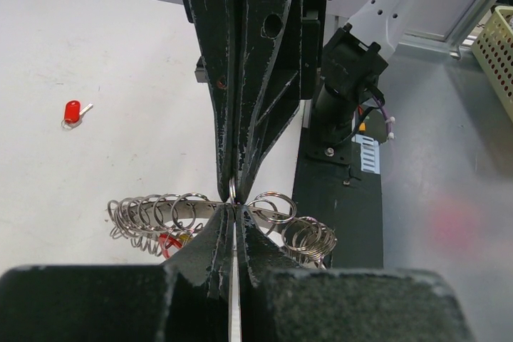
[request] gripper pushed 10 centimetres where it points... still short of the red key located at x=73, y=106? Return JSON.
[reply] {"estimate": true}
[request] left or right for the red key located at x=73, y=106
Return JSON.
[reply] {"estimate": "left"}
